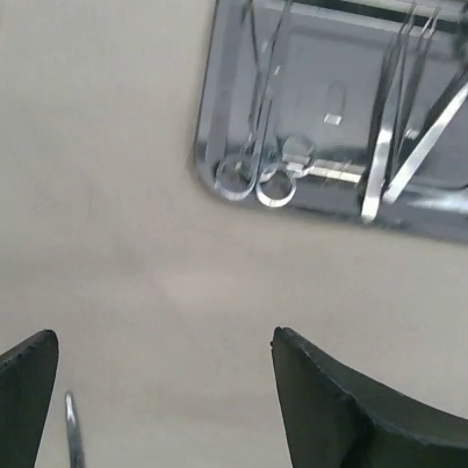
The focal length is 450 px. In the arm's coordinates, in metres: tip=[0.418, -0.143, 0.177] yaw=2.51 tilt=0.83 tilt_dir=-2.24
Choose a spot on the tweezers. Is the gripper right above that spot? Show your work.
Tweezers: pixel (71, 414)
Spot straight below the gripper: (165, 294)
Gap right in the picture ≈ -0.063 m
Gap up in the picture ≈ -0.081 m
Picture right, in the arm's axes = (cos(yaw), sin(yaw)) = (cos(2.51), sin(2.51)) = (-0.807, 0.590)
Picture up, in the arm's axes = (-sin(yaw), cos(yaw)) = (-0.590, -0.807)
Move = gap right × picture right + gap up × picture up = -0.063 × (-0.807, 0.590) + (-0.081) × (-0.590, -0.807) = (0.099, 0.028) m
New position = tip + move = (0.418, -0.143) + (0.099, 0.028) = (0.517, -0.115) m
Distance to move = √(0.099² + 0.028²) = 0.103 m
Lined up (within 0.02 m)? 0.103 ≥ 0.02, so no
